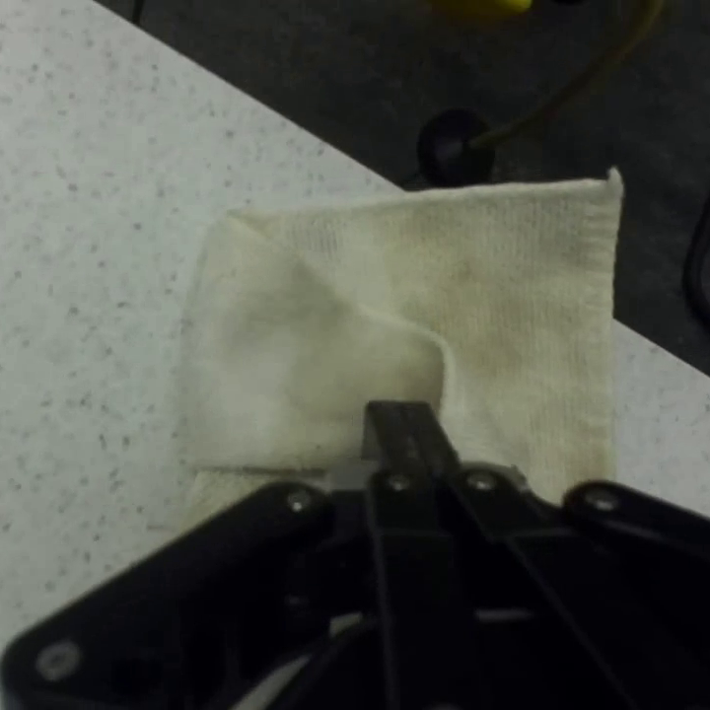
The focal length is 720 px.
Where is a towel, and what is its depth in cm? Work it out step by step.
Position in the image: (427, 297)
Opposite edges: (183, 358), (609, 334)
Size in pixels = sqrt((609 - 183)**2 + (358 - 334)**2) = 427 px
True size ~ 11.9 cm
Distance = focal length * true size / size in pixels = 720 * 11.9 / 427 = 20.1 cm
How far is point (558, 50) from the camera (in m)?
1.183
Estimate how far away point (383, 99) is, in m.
1.106
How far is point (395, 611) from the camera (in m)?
0.088
